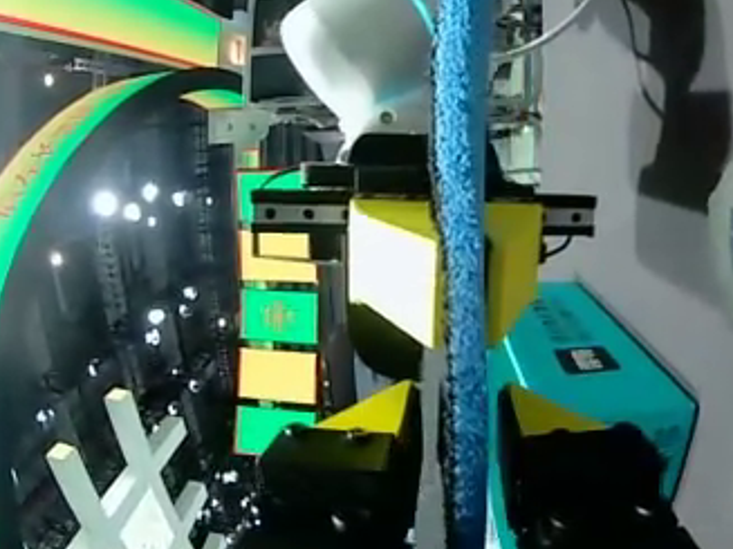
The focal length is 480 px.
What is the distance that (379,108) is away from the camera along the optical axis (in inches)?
12.72

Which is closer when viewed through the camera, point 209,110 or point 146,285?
point 146,285

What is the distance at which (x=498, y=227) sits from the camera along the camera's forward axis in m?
0.106

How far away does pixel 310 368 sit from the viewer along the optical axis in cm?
700.0

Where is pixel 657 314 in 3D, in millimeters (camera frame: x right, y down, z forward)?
(274, 46, 392)

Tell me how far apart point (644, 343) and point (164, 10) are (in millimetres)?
6331

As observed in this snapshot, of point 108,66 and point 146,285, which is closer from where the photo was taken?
point 108,66

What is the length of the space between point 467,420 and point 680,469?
40.2 centimetres

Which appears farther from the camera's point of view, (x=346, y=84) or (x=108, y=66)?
(x=108, y=66)

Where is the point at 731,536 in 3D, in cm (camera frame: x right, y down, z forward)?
(25.6, 21.8, 24.1)

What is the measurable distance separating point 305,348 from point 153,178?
3226mm

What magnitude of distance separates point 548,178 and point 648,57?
1.428ft

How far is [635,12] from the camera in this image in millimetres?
387

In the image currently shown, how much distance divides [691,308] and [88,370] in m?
6.134

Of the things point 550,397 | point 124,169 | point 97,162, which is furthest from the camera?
point 124,169

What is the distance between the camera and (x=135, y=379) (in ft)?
19.298

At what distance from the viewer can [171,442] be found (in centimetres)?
587.9

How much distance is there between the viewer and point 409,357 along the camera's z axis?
0.696 feet

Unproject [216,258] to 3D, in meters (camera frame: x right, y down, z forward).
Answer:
(-2.375, -0.190, 7.220)

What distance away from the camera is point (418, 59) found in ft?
0.998

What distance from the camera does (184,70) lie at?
217.11 inches

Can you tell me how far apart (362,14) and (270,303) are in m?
6.785

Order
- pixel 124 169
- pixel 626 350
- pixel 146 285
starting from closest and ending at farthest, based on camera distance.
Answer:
pixel 626 350 → pixel 124 169 → pixel 146 285
